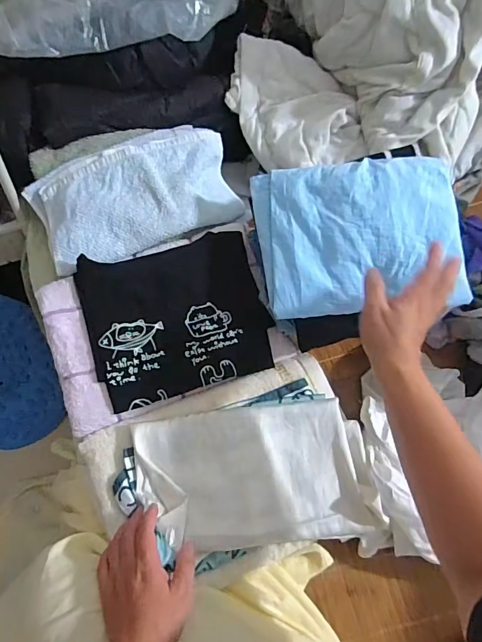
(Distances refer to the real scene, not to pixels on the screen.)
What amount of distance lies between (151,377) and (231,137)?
1.470ft

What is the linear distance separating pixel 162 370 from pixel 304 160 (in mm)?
413

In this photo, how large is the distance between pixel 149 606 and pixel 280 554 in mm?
185

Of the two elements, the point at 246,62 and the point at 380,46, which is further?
the point at 246,62

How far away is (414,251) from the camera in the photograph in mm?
557

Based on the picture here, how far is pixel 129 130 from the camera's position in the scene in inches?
26.98

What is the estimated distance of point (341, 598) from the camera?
53.3cm

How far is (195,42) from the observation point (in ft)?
2.135

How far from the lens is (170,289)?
1.991 ft

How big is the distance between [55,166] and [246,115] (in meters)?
0.328

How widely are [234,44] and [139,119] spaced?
0.202 metres

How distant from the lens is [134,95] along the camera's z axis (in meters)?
0.651

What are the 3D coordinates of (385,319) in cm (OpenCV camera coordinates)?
(14.5, 0.0, 43.5)

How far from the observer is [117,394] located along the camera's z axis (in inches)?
21.49

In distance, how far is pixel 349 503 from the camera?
0.517 meters

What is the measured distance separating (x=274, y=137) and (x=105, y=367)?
0.466 metres

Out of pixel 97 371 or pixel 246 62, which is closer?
pixel 97 371

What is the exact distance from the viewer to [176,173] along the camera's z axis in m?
0.656

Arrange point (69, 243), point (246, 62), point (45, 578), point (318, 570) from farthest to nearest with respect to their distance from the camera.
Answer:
1. point (246, 62)
2. point (69, 243)
3. point (318, 570)
4. point (45, 578)

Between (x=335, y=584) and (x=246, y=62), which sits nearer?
(x=335, y=584)

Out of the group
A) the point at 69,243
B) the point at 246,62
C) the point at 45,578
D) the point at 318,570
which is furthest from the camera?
the point at 246,62

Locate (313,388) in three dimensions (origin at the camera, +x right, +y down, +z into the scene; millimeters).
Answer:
(100, 97, 595)

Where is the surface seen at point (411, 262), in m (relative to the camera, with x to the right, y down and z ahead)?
(0.217, -0.074, 0.558)
